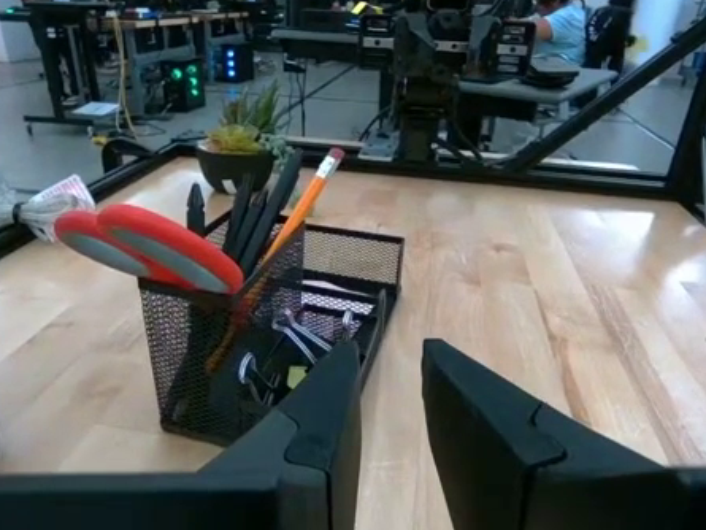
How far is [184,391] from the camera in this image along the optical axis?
0.28m

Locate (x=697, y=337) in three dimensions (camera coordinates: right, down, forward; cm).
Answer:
(26.8, 5.6, 40.4)

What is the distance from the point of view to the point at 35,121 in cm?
408.7

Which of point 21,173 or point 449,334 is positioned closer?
point 449,334

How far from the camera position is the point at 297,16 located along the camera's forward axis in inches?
51.64

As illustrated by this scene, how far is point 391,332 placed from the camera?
15.33 inches

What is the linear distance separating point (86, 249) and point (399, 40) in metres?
0.42

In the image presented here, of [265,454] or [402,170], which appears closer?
[265,454]

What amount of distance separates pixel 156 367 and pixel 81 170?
3431mm

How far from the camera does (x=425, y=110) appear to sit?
71.7cm

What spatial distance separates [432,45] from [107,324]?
39.5 centimetres

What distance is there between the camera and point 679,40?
623 millimetres

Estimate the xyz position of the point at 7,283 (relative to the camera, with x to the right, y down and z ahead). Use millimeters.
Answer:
(-293, 15, 423)

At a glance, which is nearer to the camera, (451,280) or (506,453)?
(506,453)

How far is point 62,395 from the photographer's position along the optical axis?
1.018 feet

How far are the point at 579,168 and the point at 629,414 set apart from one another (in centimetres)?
50.9

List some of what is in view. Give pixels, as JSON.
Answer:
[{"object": "orange pencil", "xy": [302, 207]}]

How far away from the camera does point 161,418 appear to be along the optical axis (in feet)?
0.94
